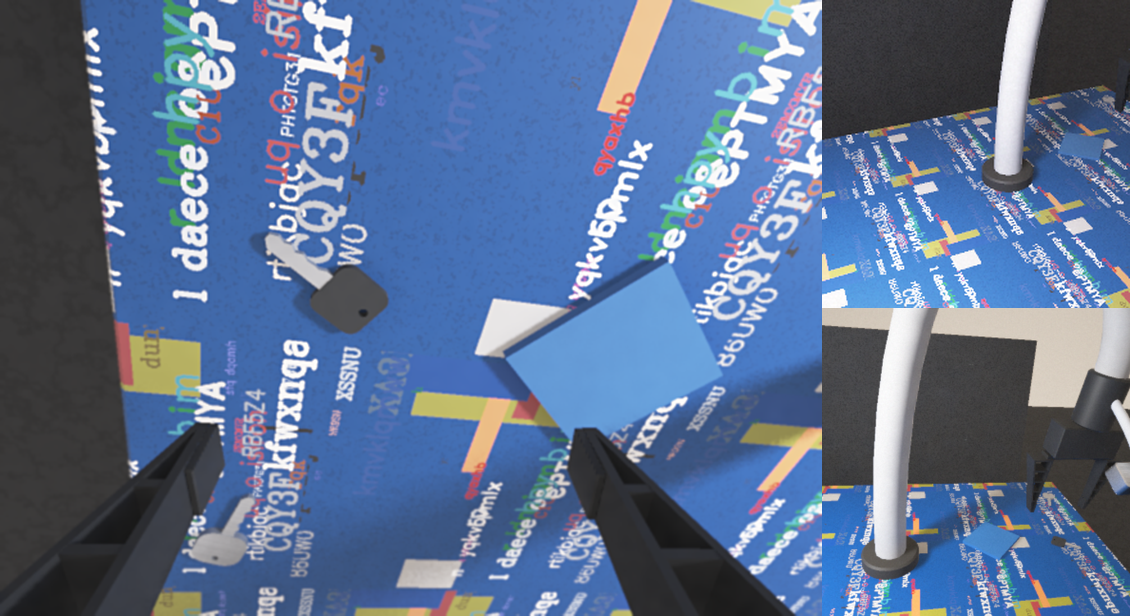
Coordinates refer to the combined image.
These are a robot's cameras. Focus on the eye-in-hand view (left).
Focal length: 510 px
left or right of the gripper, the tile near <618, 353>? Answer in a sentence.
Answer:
Compared with the jaws, the tile near <618, 353> is off to the right.
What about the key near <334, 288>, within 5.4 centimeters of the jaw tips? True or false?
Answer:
false
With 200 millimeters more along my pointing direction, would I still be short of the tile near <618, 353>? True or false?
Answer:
false
